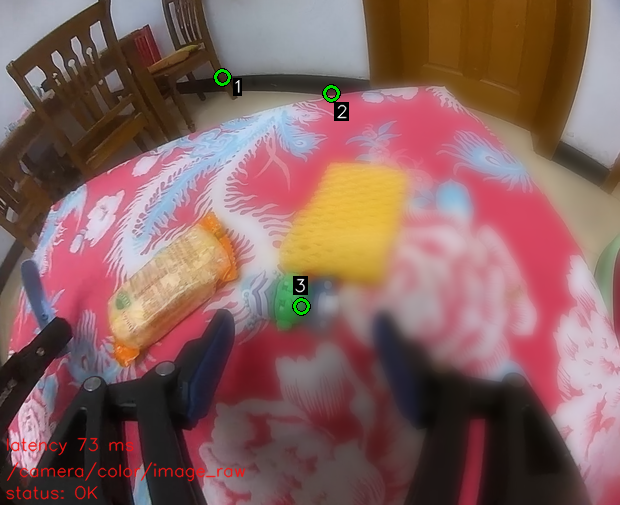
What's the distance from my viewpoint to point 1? Maybe 138.8 centimeters.
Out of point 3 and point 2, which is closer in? Point 3 sits closer.
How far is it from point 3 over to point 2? Close to 150.1 centimeters.
